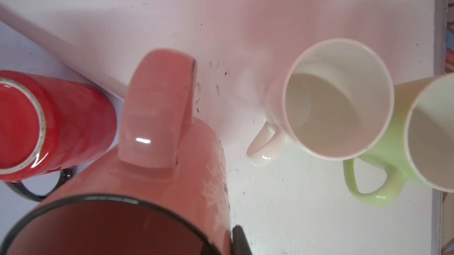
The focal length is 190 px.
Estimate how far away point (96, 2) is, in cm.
22.8
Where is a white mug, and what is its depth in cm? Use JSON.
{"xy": [341, 70], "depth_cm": 16.7}
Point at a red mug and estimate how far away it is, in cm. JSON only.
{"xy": [39, 124], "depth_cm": 14.7}
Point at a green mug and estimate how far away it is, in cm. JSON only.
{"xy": [446, 105], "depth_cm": 14.9}
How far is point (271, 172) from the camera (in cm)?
24.3
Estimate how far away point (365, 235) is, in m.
0.25
